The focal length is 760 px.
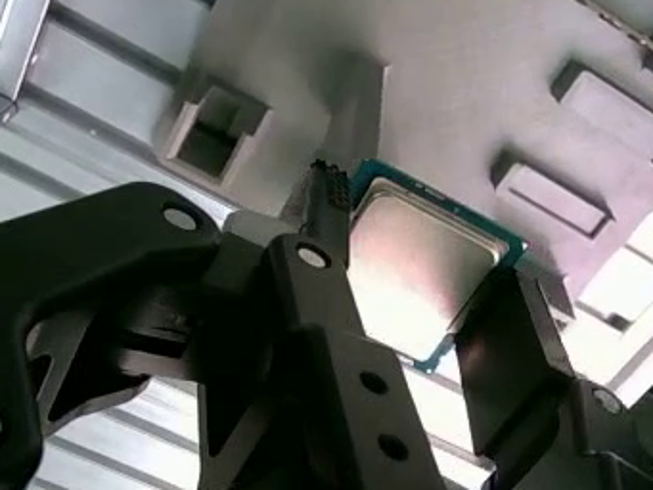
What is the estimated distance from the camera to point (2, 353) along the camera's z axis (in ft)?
0.250

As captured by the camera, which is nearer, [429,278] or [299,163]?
[429,278]

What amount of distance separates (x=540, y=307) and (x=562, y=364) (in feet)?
0.059

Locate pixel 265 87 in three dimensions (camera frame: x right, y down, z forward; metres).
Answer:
(-0.027, -0.069, 0.342)

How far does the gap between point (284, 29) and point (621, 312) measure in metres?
0.222

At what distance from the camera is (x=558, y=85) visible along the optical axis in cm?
32.7

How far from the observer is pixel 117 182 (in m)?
0.377

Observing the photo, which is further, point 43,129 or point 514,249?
point 43,129

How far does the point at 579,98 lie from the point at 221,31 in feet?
0.510

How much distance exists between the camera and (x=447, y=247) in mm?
149

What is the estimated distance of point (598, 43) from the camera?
322mm

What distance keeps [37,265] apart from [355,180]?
7.1cm

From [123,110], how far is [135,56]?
2.6 cm

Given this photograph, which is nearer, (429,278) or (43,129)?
(429,278)

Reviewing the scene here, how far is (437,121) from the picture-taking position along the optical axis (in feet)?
1.125

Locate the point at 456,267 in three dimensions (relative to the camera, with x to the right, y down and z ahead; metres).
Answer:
(0.026, 0.005, 0.151)

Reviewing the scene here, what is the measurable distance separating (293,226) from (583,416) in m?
0.061

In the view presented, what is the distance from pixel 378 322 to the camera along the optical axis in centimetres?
15.8

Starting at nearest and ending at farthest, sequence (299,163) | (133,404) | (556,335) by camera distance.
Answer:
(556,335) → (299,163) → (133,404)

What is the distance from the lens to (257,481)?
0.260ft

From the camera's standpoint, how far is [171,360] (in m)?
0.111

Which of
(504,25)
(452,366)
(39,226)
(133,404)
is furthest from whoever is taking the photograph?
(133,404)

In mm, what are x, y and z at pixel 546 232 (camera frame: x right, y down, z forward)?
(107, -6, 364)
